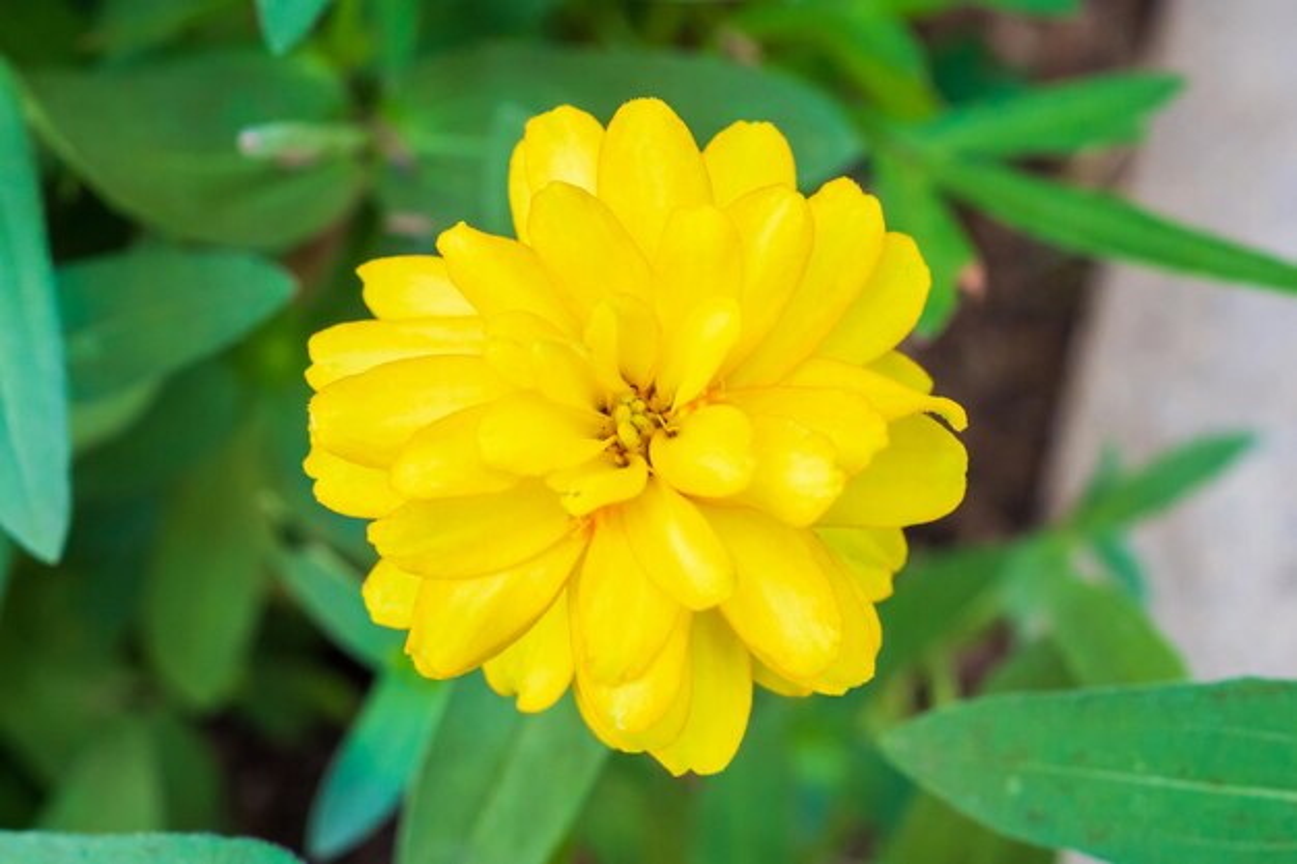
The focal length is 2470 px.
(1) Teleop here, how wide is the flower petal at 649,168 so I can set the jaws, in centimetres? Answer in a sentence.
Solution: A grasp on the flower petal at 649,168 requires a jaw opening of about 0.8 cm.
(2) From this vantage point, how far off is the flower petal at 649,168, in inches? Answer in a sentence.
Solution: Measured from the camera, the flower petal at 649,168 is 7.7 in away.
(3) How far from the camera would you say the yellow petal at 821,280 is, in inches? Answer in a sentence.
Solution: In this image, the depth of the yellow petal at 821,280 is roughly 7.7 in.
